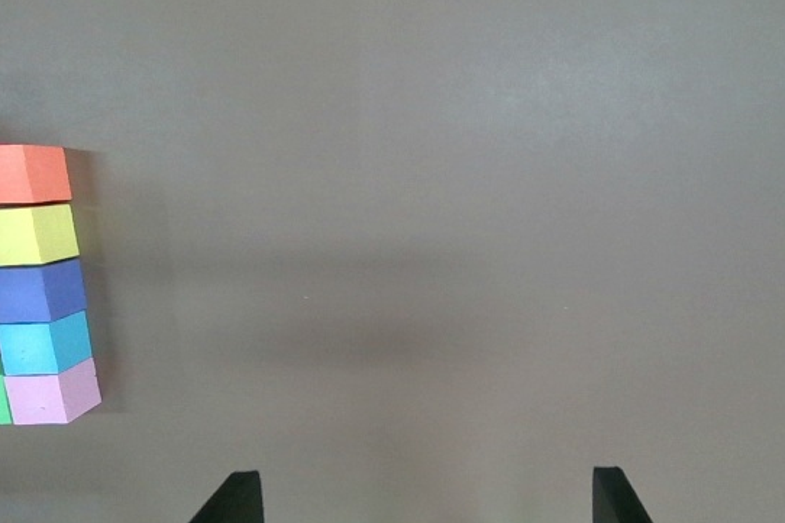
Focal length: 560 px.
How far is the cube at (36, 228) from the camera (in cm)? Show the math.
Actual size ≈ 6.0 cm
Opposite edges: (35, 207), (38, 263)
Size in pixels = √((38 - 35)² + (263 - 207)²) = 56 px
Depth = focal length × actual size / size in pixels = 560 × 6.0 / 56 = 60.0 cm
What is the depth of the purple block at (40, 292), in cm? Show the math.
Actual size ≈ 6.1 cm
Opposite edges: (37, 265), (43, 320)
Size in pixels = √((43 - 37)² + (320 - 265)²) = 55 px
Depth = focal length × actual size / size in pixels = 560 × 6.1 / 55 = 62.1 cm
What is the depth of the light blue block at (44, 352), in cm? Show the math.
Actual size ≈ 5.6 cm
Opposite edges: (40, 324), (48, 372)
Size in pixels = √((48 - 40)² + (372 - 324)²) = 49 px
Depth = focal length × actual size / size in pixels = 560 × 5.6 / 49 = 64.0 cm
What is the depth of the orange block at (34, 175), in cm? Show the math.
Actual size ≈ 6.2 cm
Opposite edges: (34, 145), (34, 203)
Size in pixels = 203 - 145 = 58 px
Depth = focal length × actual size / size in pixels = 560 × 6.2 / 58 = 59.9 cm
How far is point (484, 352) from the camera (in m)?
0.675
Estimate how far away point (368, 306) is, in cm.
66.6
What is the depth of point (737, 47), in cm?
59.9
